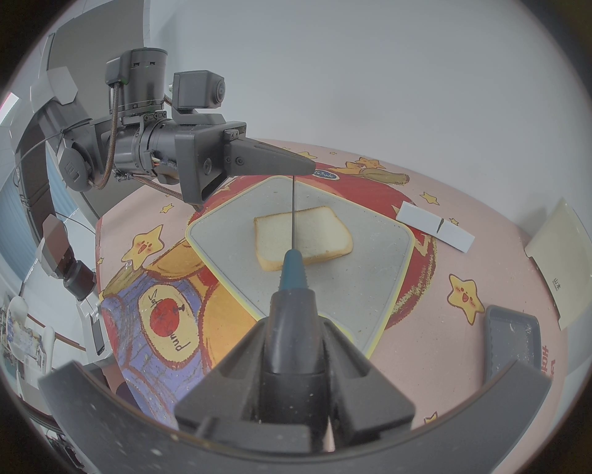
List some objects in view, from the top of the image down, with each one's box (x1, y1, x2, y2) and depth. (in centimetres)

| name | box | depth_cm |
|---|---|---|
| gray cutting board | [186, 177, 414, 357] | 13.8 |
| white bread slice | [254, 206, 353, 271] | 17.1 |

